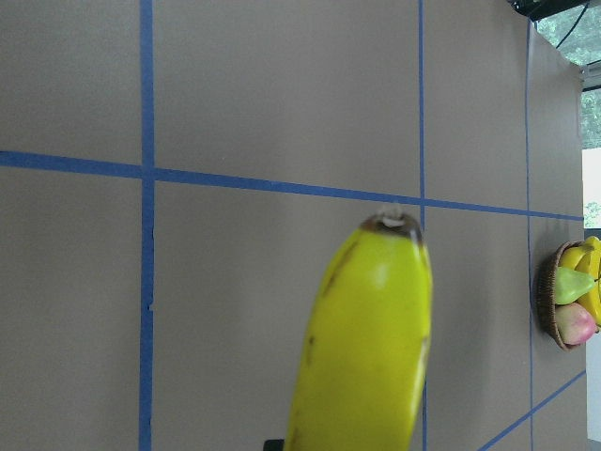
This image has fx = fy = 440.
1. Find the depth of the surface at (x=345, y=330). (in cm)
13.8
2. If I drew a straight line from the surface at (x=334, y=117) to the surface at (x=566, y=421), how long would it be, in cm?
98.0
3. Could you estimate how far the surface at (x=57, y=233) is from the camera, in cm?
29.2
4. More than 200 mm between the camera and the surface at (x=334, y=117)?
Yes.
